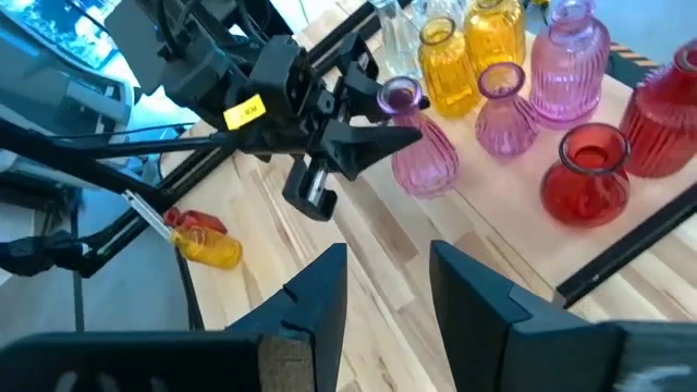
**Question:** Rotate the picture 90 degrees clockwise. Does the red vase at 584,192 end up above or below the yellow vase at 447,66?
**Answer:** Below

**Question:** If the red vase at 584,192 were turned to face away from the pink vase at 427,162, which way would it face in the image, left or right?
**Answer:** Right

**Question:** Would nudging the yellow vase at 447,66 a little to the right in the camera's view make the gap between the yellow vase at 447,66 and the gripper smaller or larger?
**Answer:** Larger

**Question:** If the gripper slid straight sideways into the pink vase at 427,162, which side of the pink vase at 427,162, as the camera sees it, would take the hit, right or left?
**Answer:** Left

